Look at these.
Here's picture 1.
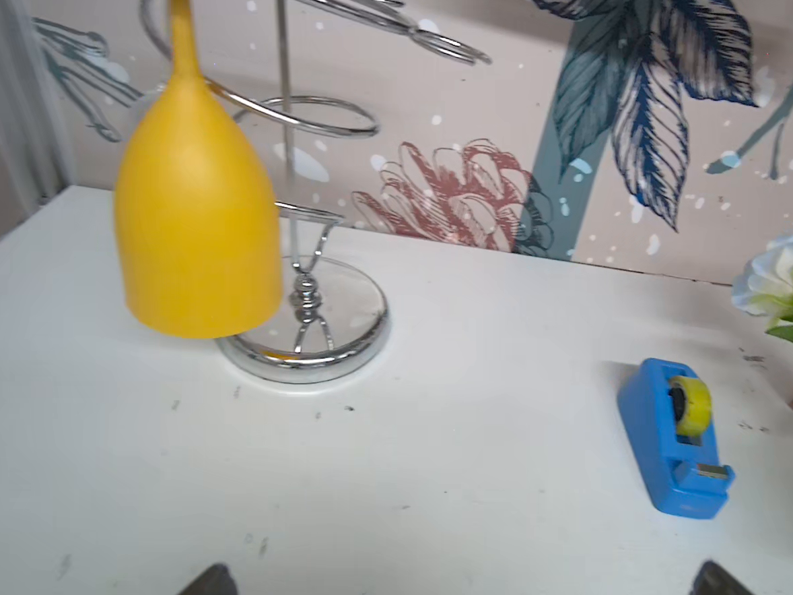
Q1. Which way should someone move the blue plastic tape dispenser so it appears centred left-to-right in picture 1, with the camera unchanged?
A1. Left

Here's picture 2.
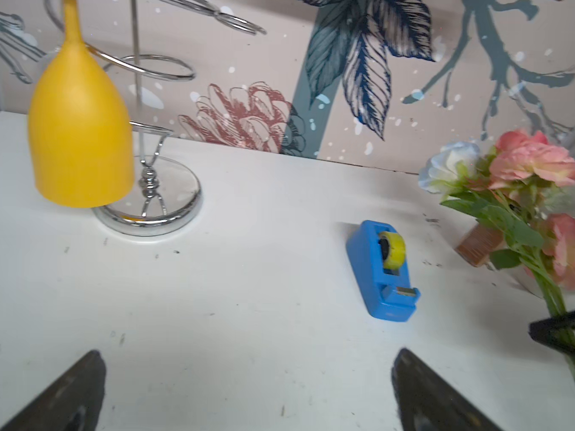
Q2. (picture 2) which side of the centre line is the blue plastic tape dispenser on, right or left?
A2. Right

